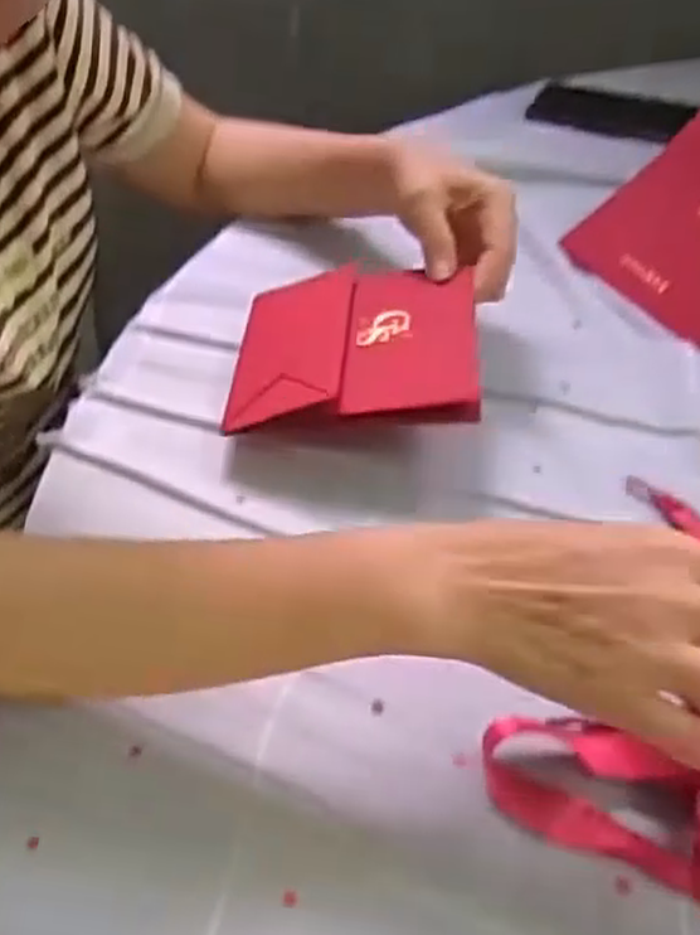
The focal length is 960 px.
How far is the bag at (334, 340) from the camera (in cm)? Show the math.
Endpoints: (235, 365), (478, 351)
Physical size: about 14.1 cm
Size in pixels = sqrt((478 - 235)^2 + (365 - 351)^2) = 243 px
Distance from the camera = focal length * physical size / size in pixels = 960 * 14.1 / 243 = 55.7 cm
